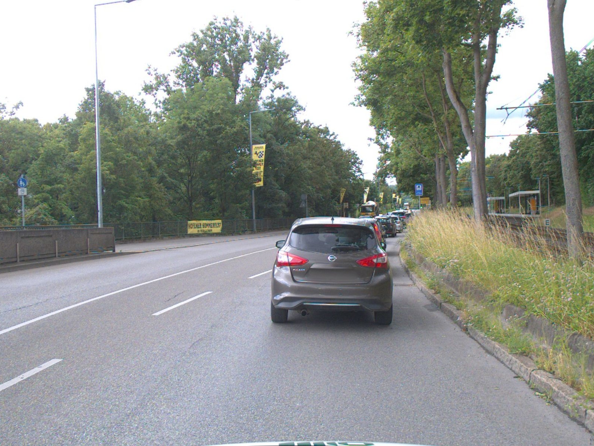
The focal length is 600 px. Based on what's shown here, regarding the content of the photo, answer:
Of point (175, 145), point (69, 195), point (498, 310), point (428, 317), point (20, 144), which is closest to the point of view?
point (498, 310)

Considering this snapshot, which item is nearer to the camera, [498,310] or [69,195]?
[498,310]

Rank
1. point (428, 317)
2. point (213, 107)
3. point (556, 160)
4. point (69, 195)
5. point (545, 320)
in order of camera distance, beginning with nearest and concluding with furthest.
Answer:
1. point (545, 320)
2. point (428, 317)
3. point (69, 195)
4. point (213, 107)
5. point (556, 160)

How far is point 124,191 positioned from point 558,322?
35162 millimetres

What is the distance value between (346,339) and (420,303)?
3.77 m

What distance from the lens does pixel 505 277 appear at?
8.41 meters

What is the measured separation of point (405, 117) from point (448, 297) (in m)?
21.3

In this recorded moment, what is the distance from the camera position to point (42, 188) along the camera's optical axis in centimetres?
3261

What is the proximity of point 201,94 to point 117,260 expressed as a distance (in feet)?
126

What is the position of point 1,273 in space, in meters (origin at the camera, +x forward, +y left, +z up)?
(15.78, 7.78, -1.27)

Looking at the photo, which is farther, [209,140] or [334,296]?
[209,140]

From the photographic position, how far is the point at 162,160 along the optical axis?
45422mm

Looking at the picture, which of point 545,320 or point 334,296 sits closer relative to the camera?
point 545,320

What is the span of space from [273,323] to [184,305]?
2461 millimetres

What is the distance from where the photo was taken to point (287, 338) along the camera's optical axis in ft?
25.4

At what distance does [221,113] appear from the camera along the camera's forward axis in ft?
163

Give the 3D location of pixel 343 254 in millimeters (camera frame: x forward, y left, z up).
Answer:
(8245, -641, -415)

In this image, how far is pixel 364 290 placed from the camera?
8.08 metres

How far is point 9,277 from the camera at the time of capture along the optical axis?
15.1 m

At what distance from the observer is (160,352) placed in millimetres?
6805

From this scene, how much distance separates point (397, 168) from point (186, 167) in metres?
22.1

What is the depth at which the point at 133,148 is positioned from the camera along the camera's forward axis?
3979 cm

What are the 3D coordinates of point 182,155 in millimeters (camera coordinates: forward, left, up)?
(49475, 9451, 5308)
